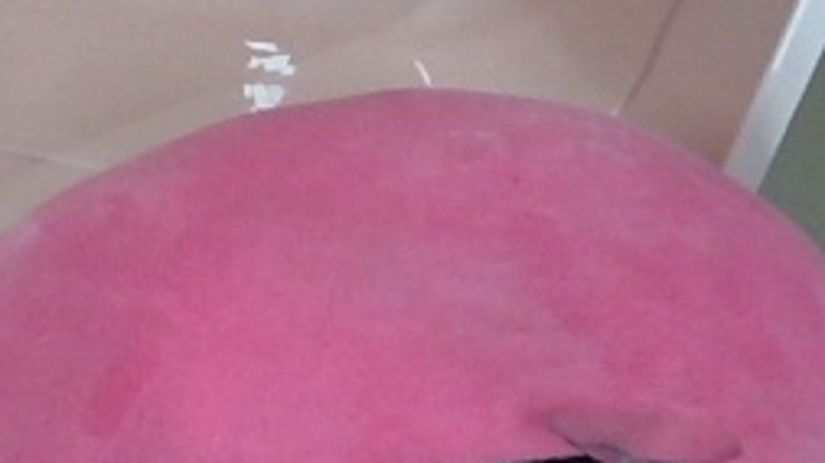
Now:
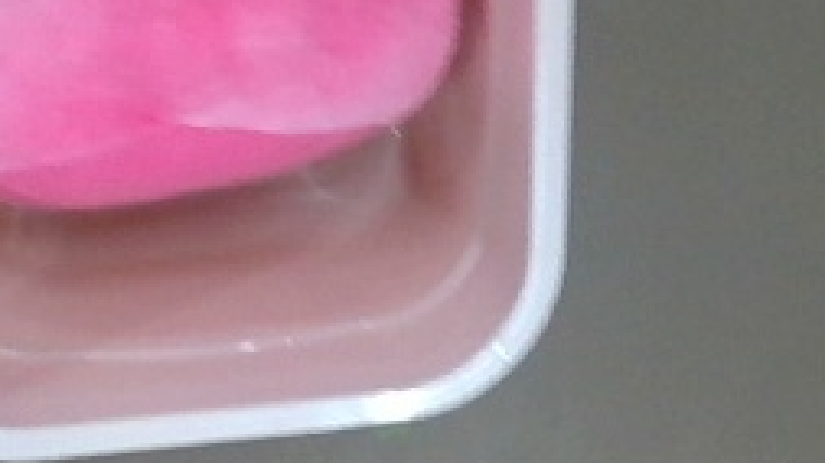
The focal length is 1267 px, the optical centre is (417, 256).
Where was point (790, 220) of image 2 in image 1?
out of view
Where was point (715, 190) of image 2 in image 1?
out of view
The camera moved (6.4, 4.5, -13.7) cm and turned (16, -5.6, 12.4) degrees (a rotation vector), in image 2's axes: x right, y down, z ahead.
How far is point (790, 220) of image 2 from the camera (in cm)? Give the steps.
In image 1: out of view, so can't triangulate
Depth by eye ≈ 59.9 cm
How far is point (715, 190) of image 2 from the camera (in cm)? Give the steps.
In image 1: out of view, so can't triangulate
Depth by eye ≈ 58.6 cm
